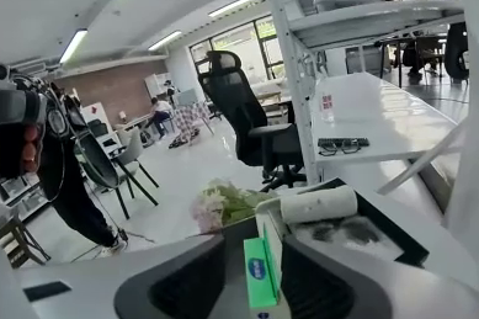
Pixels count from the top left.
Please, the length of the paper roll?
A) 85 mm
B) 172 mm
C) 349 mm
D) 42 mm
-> A)
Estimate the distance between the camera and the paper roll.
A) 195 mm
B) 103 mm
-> A)
